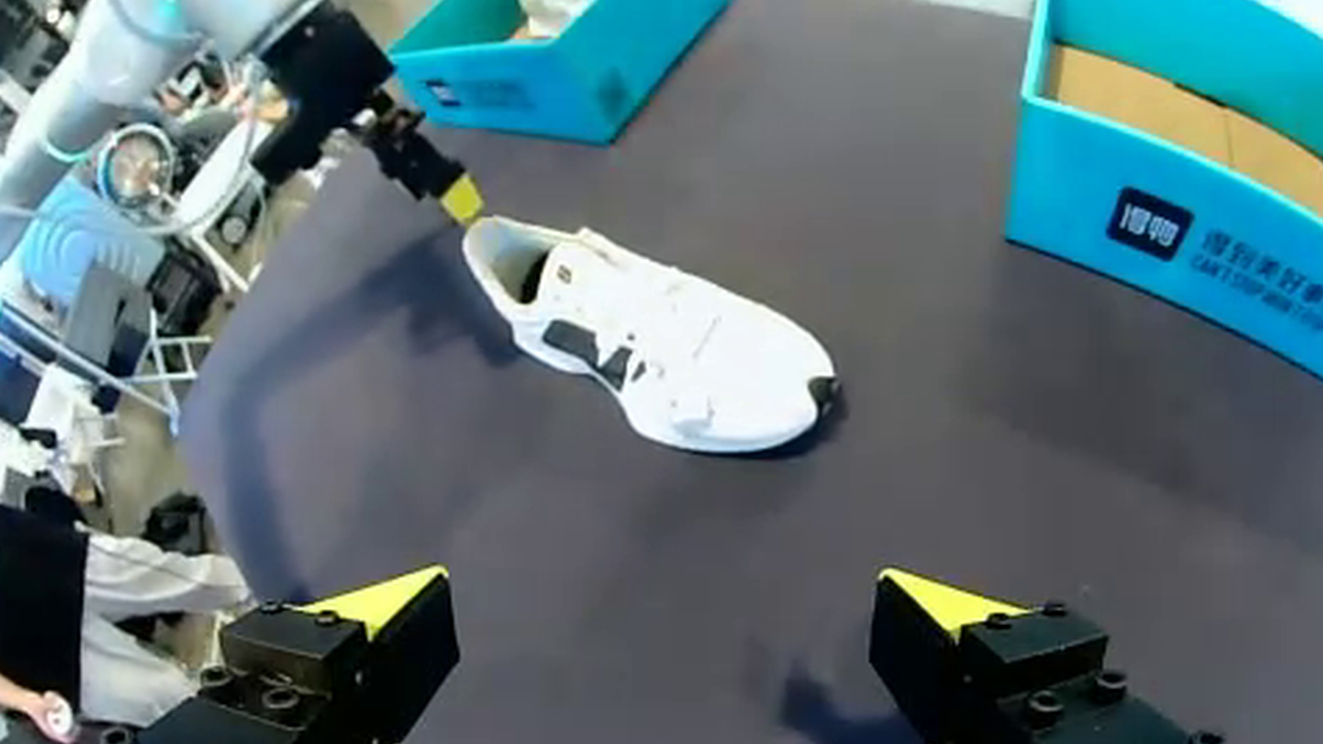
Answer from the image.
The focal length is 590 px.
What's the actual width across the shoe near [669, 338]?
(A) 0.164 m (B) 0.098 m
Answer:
(B) 0.098 m
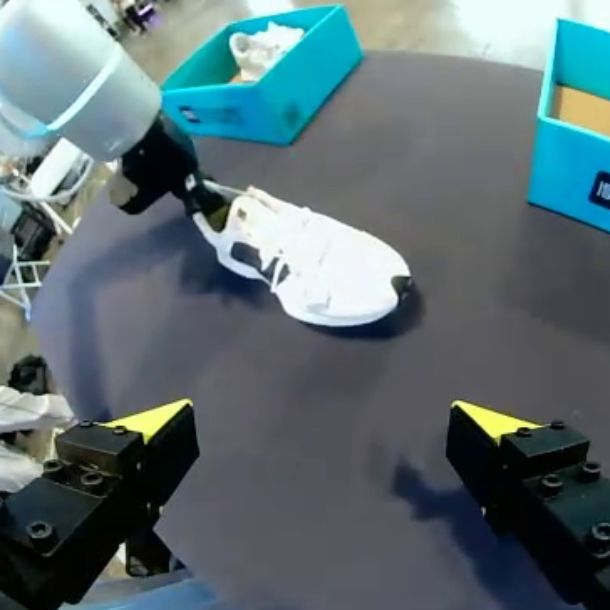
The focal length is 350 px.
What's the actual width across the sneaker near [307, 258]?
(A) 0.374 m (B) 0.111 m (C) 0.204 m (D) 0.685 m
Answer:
(B) 0.111 m
